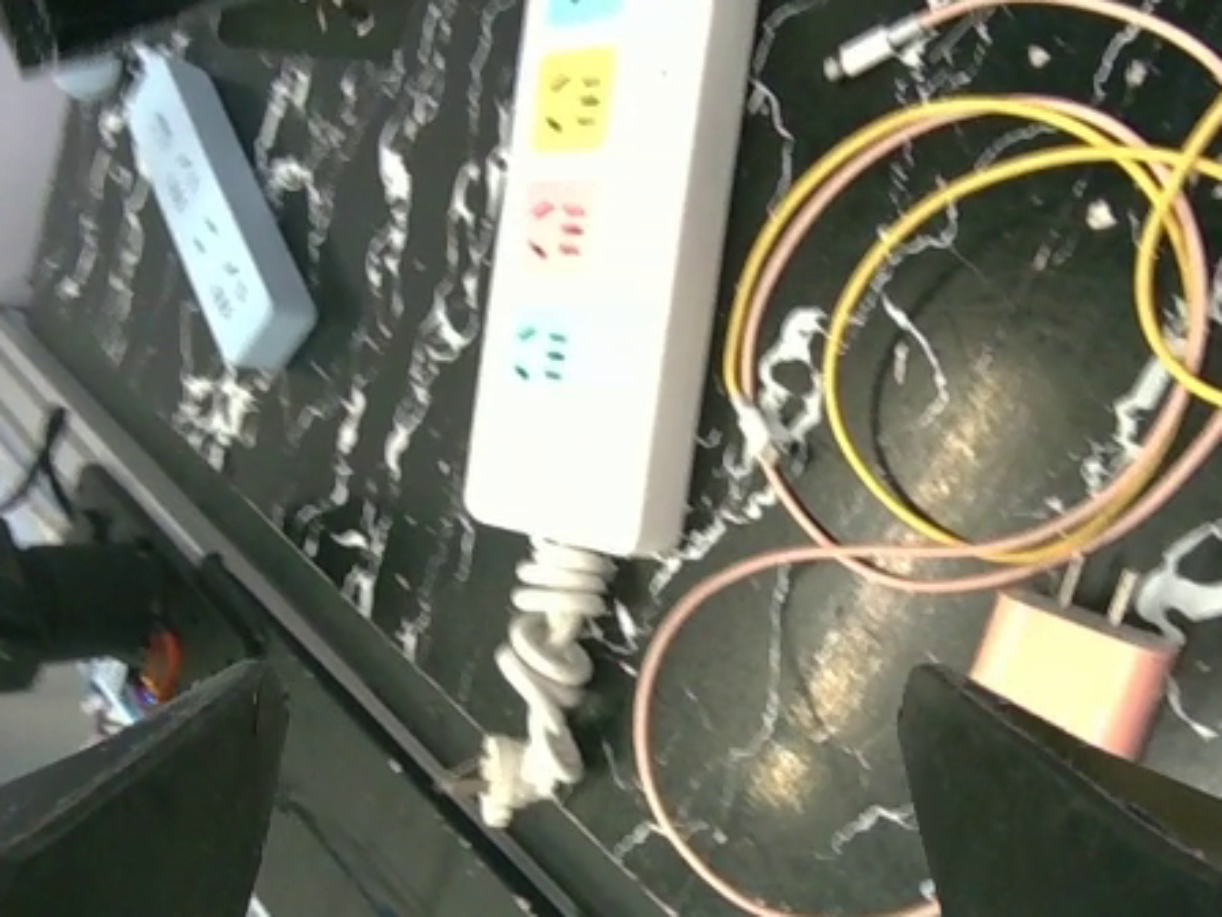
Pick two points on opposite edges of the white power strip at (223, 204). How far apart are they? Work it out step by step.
True size: about 5.0 cm
Endpoints: (170, 229), (260, 188)
Size in pixels = sqrt((260 - 170)^2 + (229 - 188)^2) = 99 px
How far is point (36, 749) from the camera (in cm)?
68.2
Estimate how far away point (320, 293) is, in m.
0.49
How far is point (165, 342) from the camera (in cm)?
57.7
